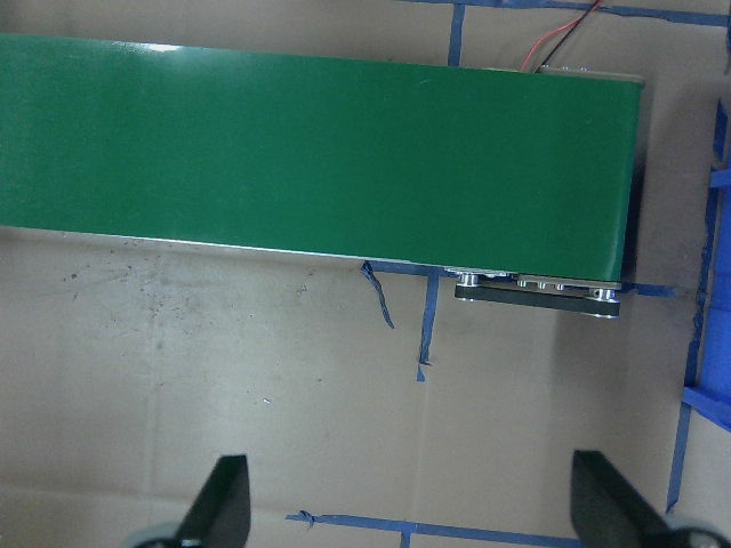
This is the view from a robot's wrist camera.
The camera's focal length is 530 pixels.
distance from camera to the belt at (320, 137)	401 millimetres
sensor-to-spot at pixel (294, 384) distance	484 millimetres
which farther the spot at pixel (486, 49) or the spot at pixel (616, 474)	The spot at pixel (486, 49)
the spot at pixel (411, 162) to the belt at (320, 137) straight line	72 millimetres
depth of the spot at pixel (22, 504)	501 millimetres
